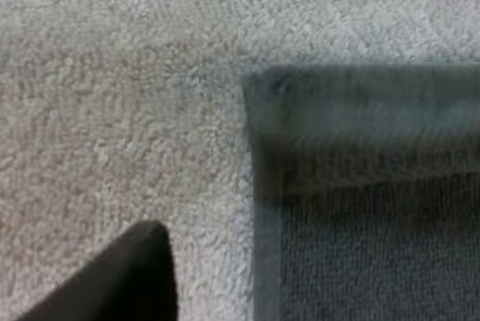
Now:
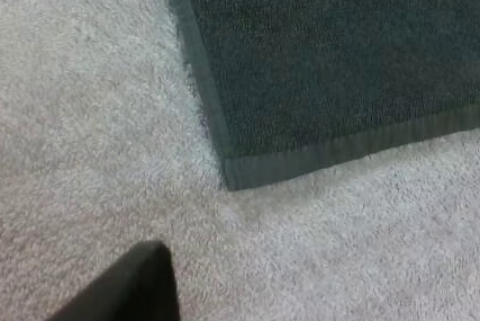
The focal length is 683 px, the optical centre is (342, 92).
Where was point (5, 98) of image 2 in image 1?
out of view
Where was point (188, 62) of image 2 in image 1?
out of view
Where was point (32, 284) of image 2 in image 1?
out of view
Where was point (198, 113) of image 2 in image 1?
out of view
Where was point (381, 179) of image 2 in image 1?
out of view
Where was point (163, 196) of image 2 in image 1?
out of view
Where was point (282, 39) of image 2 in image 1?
out of view
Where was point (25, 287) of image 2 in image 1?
out of view
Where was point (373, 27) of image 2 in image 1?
out of view
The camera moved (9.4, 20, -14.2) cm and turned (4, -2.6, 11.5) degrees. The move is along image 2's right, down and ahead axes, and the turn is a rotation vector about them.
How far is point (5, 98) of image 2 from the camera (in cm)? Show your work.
Match in image 1: out of view, so can't triangulate
Estimated depth ≈ 28.7 cm
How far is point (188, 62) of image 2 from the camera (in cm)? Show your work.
Match in image 1: out of view, so can't triangulate
Estimated depth ≈ 31.1 cm
